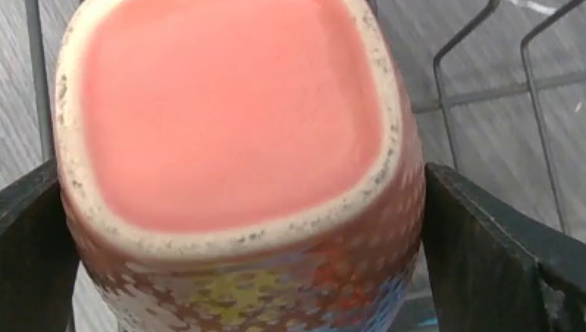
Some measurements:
depth of pixel (8, 87) relative to pixel (253, 44), how much more
A rough figure will do.

6 in

